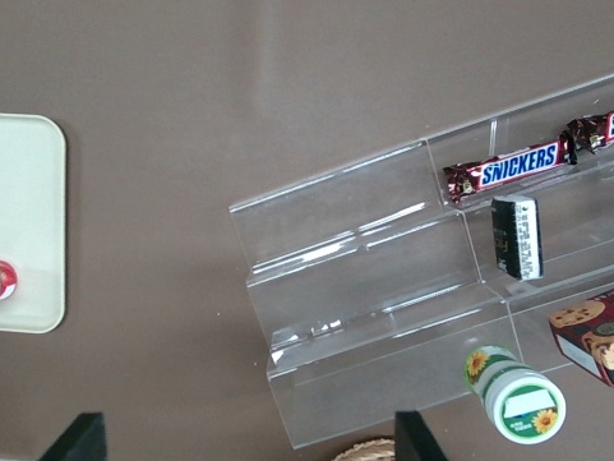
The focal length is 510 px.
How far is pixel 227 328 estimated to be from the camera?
1.985ft

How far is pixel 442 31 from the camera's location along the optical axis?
564 millimetres

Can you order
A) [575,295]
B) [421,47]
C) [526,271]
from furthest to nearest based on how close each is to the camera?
[421,47] > [575,295] > [526,271]

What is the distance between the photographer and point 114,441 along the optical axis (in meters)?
0.623

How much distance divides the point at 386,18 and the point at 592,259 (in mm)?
345

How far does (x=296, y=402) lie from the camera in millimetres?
512

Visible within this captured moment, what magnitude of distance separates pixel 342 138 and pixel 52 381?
46.1 cm

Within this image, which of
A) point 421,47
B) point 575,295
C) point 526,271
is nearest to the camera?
point 526,271

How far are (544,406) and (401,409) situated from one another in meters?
0.190

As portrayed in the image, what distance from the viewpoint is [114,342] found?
23.89 inches

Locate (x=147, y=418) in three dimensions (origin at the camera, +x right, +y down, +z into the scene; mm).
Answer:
(-199, 234, 619)

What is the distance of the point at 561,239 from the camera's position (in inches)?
23.14

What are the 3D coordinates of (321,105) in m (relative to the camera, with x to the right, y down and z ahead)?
(0.015, -0.140, 0.572)

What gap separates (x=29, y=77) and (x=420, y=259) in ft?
1.621

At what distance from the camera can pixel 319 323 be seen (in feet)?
1.962

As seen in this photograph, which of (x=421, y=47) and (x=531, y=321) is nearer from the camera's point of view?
(x=531, y=321)

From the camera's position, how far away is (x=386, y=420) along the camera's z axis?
53.4 cm

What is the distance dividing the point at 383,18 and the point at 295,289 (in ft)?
1.036

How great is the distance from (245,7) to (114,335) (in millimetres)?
410

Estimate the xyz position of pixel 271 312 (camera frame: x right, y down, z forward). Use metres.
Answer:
(-0.043, 0.097, 0.600)

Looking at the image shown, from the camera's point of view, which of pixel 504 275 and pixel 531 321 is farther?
pixel 504 275

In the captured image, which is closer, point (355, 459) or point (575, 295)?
point (575, 295)

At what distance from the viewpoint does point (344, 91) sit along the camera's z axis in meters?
0.570
